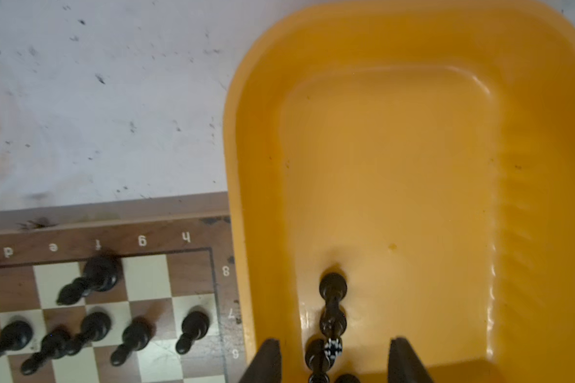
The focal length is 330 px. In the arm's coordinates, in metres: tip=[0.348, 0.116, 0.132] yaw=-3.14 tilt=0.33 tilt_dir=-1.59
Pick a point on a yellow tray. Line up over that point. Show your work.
Yellow tray: at (543, 165)
Going straight down, the gripper lands at: (329, 228)
Error right in the picture ≈ 0.112 m
Error up in the picture ≈ 0.041 m
Picture right, in the arm's axes = (cos(yaw), sin(yaw)) = (cos(-3.14), sin(-3.14)) = (-1.000, -0.002)
Picture up, in the arm's axes = (-sin(yaw), cos(yaw)) = (0.002, -1.000)
Move = error right * picture right + error up * picture up = 0.112 * (-1.000, -0.002) + 0.041 * (0.002, -1.000) = (-0.112, -0.041) m
Goal = tip + move = (0.348, 0.116) + (-0.112, -0.041) = (0.236, 0.075) m
Distance to move = sqrt((-0.112)^2 + (-0.041)^2) = 0.119 m
Lined up to begin with (within 0.02 m)? 0.119 >= 0.02, so no
